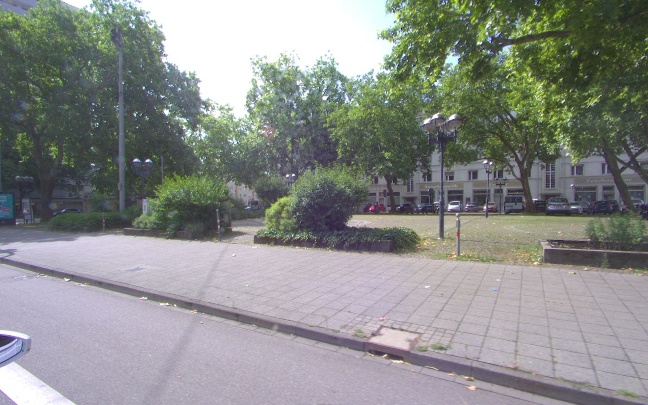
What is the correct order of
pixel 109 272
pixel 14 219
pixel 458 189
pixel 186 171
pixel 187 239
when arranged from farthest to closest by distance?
1. pixel 458 189
2. pixel 186 171
3. pixel 14 219
4. pixel 187 239
5. pixel 109 272

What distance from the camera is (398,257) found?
8.17m

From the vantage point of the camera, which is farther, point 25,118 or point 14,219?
point 25,118

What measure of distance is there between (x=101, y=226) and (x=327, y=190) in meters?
14.4

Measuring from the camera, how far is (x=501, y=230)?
1370 centimetres

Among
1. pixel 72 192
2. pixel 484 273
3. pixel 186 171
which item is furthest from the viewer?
pixel 72 192

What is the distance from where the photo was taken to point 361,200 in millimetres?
9568

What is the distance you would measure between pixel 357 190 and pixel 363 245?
1606 mm

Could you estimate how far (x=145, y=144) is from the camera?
33.7m

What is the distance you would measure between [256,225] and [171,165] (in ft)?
71.1

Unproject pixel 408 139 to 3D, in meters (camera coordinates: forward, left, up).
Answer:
(37.16, -9.38, 7.48)

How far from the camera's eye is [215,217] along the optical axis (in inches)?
549

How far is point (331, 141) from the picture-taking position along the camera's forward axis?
4716cm

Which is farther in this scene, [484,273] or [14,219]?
[14,219]

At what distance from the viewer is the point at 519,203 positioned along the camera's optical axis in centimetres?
3761

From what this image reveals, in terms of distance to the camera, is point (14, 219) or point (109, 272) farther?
point (14, 219)

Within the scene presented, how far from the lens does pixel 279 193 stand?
3272cm

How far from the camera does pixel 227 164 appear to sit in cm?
5570

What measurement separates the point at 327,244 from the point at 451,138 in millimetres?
5174

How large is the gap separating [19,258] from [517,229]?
17086 mm

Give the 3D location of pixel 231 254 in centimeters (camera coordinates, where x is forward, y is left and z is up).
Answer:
(907, 255, -121)

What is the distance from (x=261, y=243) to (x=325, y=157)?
128ft

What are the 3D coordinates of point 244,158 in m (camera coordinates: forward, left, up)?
(51.52, 12.36, 7.50)
